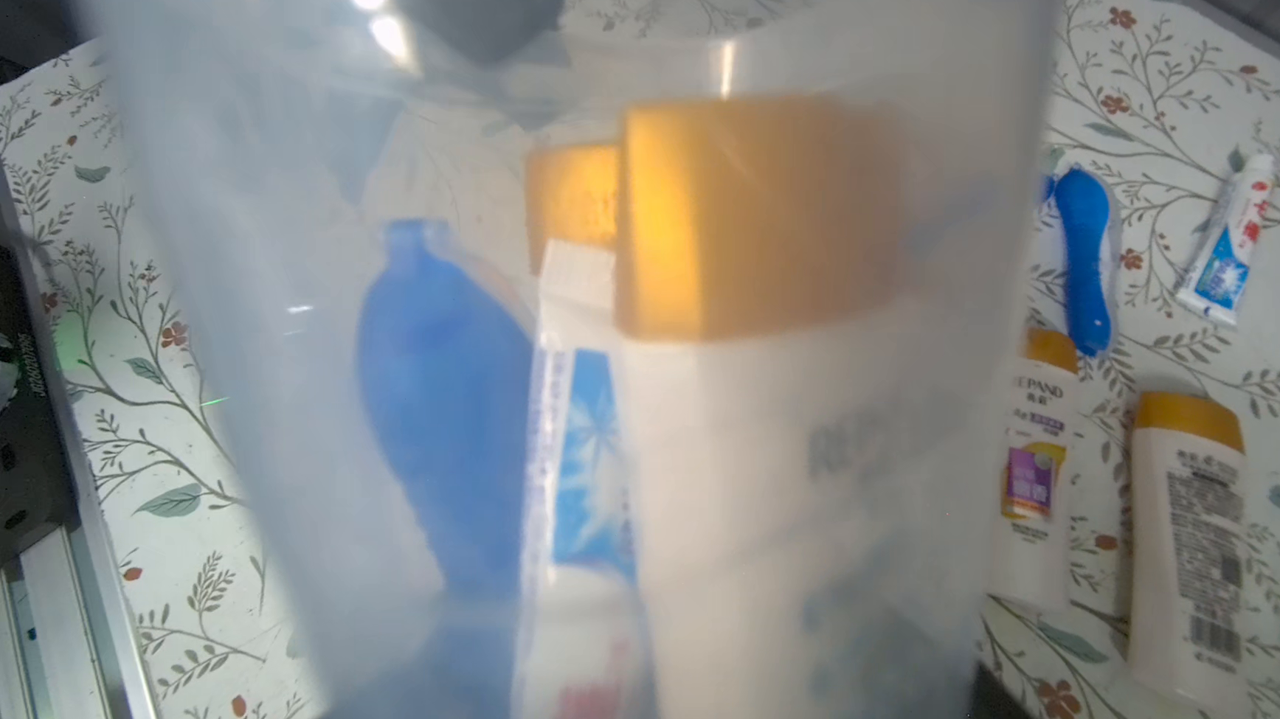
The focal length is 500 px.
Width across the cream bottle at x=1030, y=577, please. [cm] That'd be about 2.7 cm.
